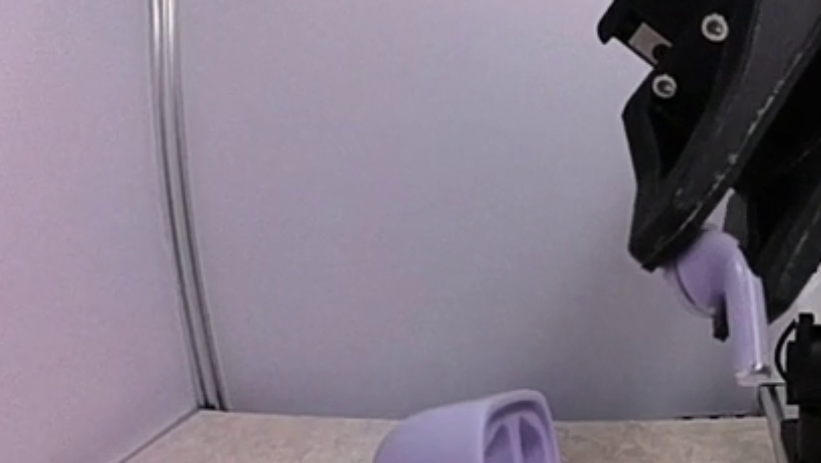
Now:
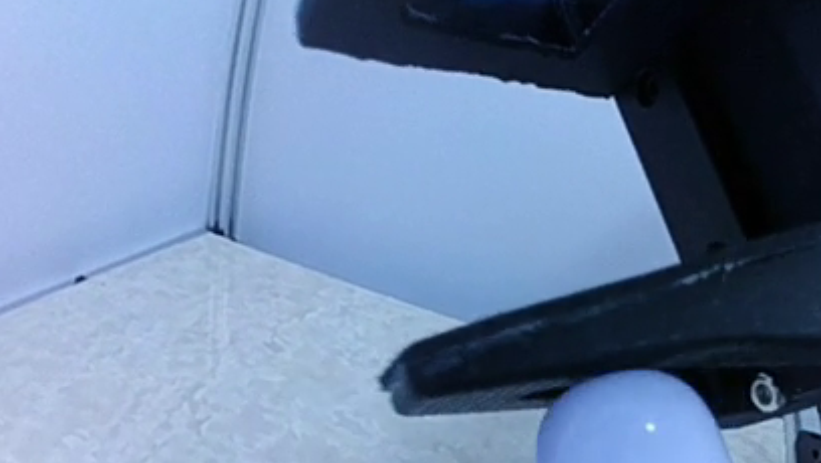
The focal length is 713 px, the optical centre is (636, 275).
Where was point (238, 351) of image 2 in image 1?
out of view
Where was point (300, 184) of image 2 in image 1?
[269, 342]
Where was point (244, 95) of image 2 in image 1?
[195, 277]
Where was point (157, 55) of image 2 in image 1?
[106, 262]
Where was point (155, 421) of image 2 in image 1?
out of view
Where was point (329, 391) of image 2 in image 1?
out of view
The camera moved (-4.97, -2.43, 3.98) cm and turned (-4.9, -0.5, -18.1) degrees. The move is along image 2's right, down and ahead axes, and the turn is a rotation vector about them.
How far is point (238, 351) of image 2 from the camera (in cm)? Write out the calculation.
Same point in image 1: out of view, so can't triangulate
Depth by eye: about 55.0 cm
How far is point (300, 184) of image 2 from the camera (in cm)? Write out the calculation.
Same point in image 1: (269, 342)
Lens distortion: too large to triangulate
Depth by eye: about 81.2 cm
